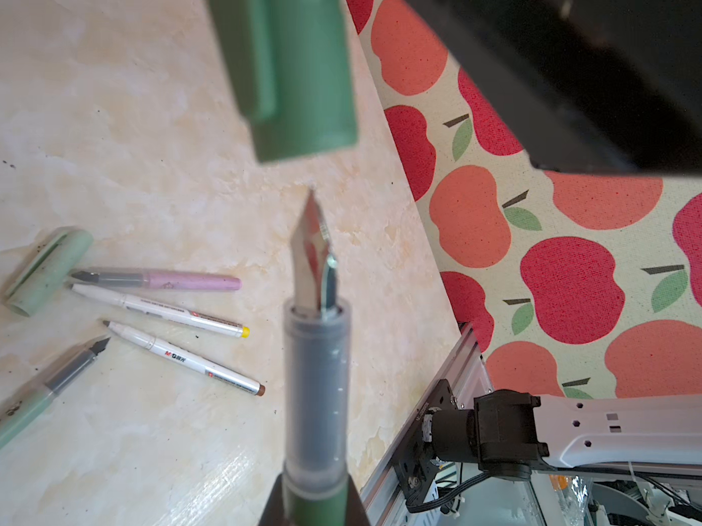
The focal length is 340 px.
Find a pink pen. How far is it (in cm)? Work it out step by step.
Position in the image: (115, 279)
Edge pixels: (72, 276), (240, 282)
Size in pixels = √((240 - 72)² + (282 - 276)²) = 168 px
Actual size ≈ 12.1 cm
Depth = focal length · actual size / size in pixels = 340 · 12.1 / 168 = 24.5 cm
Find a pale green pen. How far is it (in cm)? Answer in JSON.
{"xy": [28, 411], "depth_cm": 17.7}
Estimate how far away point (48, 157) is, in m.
0.219
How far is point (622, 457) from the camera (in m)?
0.318
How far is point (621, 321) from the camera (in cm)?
57.0
